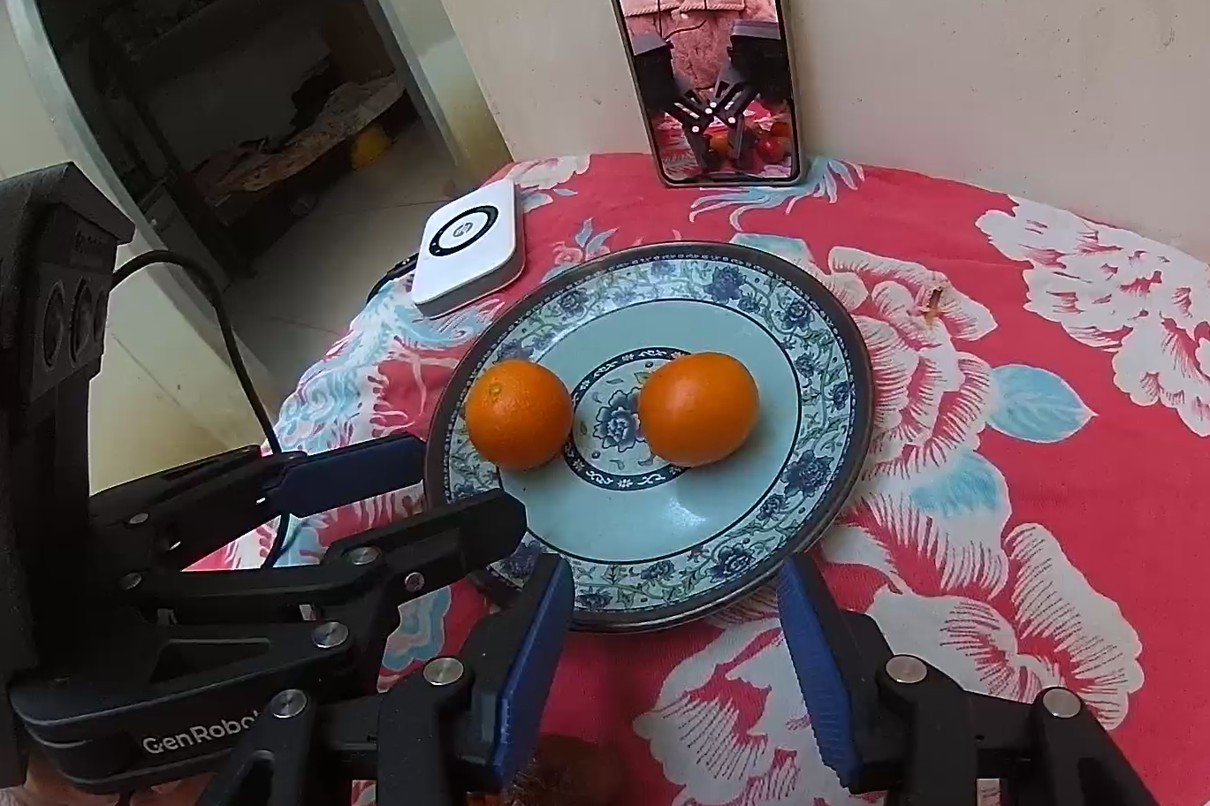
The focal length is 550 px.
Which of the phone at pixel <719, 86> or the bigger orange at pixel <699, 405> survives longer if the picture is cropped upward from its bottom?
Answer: the phone
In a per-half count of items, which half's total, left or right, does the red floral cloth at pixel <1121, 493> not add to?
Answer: left
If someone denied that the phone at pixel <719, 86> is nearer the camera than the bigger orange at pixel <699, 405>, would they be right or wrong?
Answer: right
